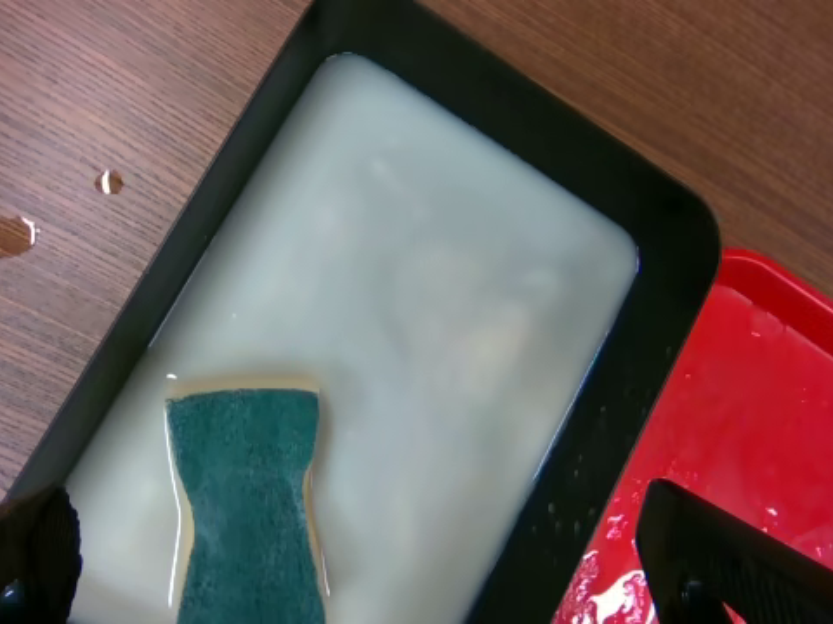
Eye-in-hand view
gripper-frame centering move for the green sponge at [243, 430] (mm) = 39 left, 51 down
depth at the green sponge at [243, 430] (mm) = 196
